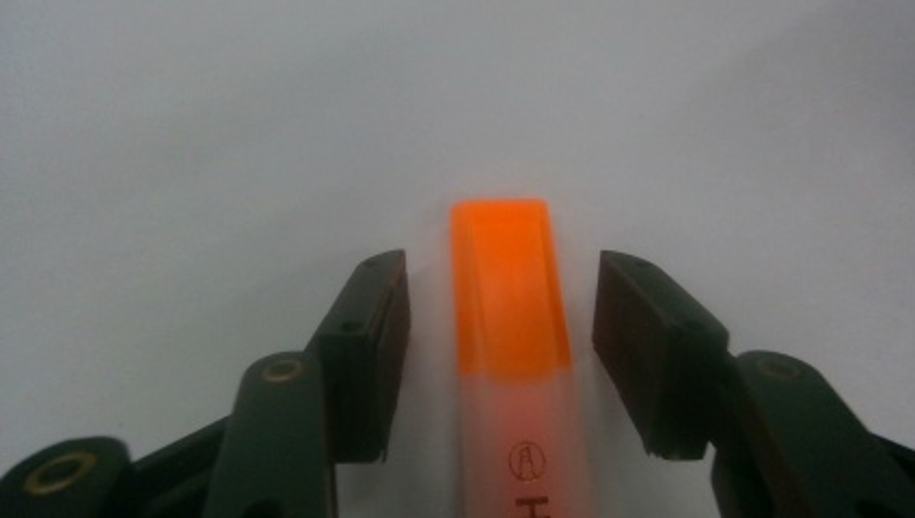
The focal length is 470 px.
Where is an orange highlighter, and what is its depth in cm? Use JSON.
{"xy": [525, 462], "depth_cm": 9.2}
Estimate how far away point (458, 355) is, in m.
0.103
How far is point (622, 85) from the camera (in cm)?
14.3
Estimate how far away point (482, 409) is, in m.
0.097
